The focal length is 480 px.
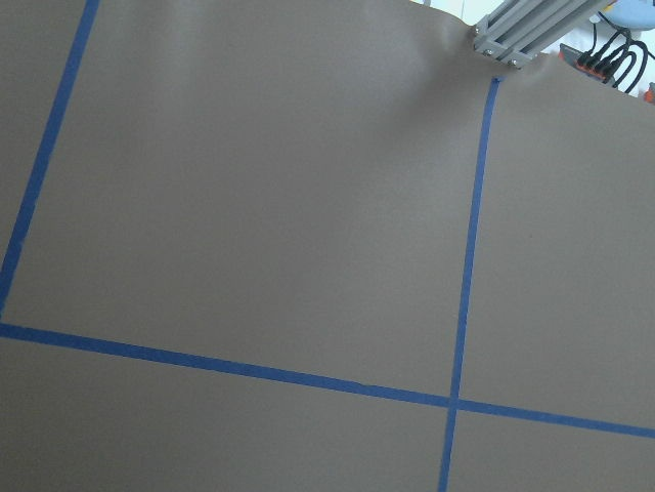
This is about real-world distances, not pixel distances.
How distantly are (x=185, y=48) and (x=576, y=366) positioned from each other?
506 millimetres

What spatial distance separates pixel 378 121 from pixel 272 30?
0.433 feet

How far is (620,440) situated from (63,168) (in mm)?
613

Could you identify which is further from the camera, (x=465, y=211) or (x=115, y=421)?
(x=465, y=211)

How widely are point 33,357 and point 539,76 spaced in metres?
0.574

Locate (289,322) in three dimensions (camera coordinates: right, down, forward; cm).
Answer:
(-3.4, 6.5, 42.1)

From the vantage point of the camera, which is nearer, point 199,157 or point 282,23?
point 199,157

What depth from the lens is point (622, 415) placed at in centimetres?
52.3

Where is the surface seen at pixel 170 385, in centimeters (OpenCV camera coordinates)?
(-12.7, 11.1, 38.5)

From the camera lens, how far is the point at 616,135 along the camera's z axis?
57.3 centimetres

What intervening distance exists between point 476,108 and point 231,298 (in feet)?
1.075

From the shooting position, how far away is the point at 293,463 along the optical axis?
0.407m

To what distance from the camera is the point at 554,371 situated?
1.647 ft

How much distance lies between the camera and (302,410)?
1.362ft

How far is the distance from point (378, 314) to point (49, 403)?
278 mm

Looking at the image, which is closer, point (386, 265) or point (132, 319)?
point (132, 319)

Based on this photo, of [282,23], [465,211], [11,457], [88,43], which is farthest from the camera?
[465,211]

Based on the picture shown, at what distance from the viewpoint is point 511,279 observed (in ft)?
1.640

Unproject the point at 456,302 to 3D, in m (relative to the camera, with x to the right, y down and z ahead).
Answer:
(0.129, 0.054, 0.476)

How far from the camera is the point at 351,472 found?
16.59 inches

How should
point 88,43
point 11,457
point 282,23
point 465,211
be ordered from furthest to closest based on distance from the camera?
1. point 465,211
2. point 282,23
3. point 88,43
4. point 11,457

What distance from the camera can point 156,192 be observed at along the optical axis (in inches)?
15.76

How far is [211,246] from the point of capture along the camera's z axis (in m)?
0.409
